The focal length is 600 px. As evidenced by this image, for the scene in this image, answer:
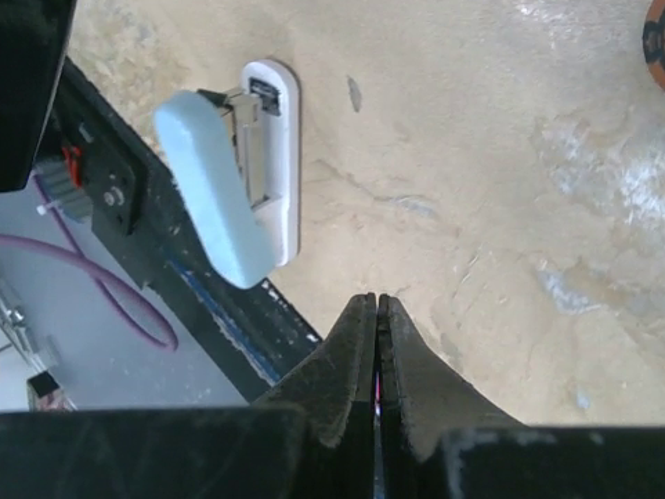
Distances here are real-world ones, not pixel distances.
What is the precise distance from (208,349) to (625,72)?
0.334 metres

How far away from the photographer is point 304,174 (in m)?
0.286

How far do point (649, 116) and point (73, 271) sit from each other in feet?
1.659

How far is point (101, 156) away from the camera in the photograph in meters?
0.405

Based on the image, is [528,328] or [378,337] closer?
[378,337]

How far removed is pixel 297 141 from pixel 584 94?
5.34 inches

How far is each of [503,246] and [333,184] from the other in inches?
3.42

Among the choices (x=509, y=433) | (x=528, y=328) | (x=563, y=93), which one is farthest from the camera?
(x=528, y=328)

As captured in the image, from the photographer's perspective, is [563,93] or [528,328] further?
[528,328]

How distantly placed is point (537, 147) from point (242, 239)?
0.139 metres

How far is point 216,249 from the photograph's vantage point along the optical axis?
0.286 metres

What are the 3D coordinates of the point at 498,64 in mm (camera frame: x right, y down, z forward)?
(55, -61, 192)

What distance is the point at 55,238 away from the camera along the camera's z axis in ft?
1.775

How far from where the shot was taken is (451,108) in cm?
21.2

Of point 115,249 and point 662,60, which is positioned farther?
point 115,249

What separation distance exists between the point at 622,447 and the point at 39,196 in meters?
0.559

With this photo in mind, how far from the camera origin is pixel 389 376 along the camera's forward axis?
91 mm

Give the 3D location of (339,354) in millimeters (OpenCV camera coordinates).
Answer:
(1, 18, 102)

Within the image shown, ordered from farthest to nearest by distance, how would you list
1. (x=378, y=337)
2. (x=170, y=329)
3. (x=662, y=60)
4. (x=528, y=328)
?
(x=170, y=329) → (x=528, y=328) → (x=662, y=60) → (x=378, y=337)

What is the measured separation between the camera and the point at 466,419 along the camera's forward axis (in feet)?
0.245

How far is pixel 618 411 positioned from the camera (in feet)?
0.715

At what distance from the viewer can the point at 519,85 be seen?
19.0cm

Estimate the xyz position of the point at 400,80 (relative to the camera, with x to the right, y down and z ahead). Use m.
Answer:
(0.026, -0.063, 0.223)
